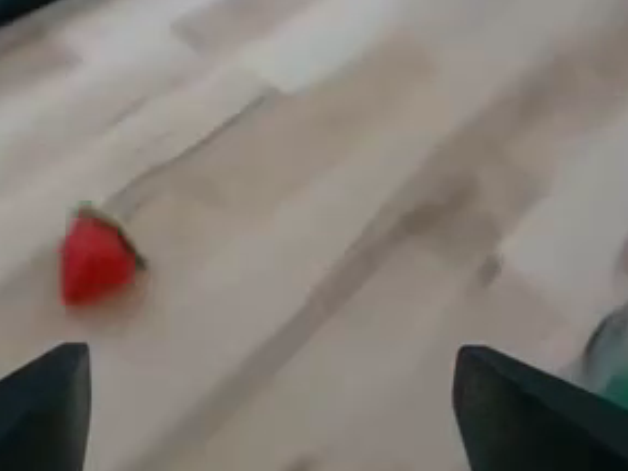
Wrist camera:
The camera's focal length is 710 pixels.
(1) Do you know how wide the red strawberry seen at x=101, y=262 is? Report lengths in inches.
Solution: Roughly 1.3 inches
